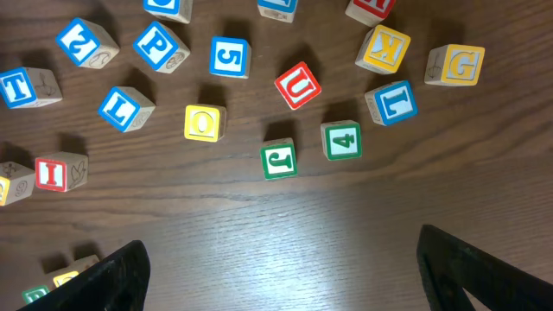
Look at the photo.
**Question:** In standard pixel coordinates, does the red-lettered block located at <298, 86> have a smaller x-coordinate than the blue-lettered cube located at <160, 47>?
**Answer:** No

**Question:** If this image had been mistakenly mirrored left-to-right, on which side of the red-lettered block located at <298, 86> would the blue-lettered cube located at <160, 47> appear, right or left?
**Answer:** Right

